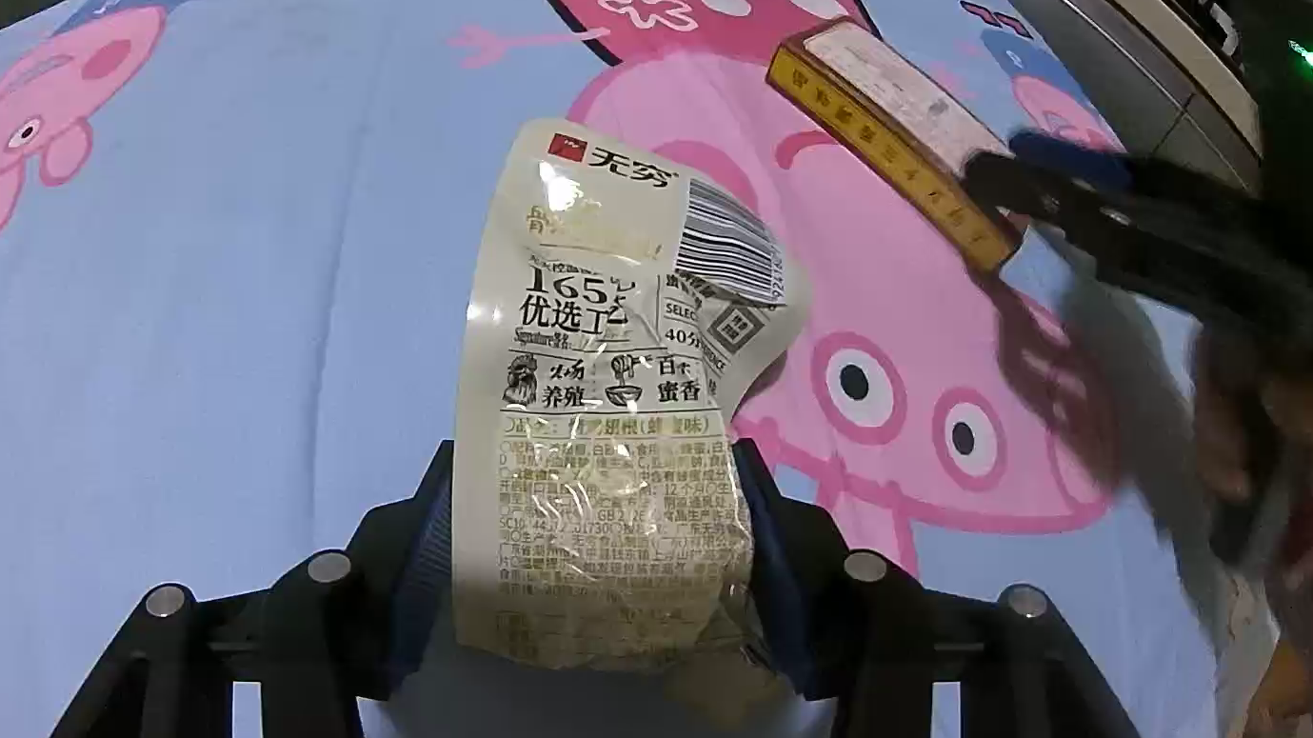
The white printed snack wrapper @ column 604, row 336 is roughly 0.049 meters across.
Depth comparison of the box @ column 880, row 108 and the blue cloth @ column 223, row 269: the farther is the box.
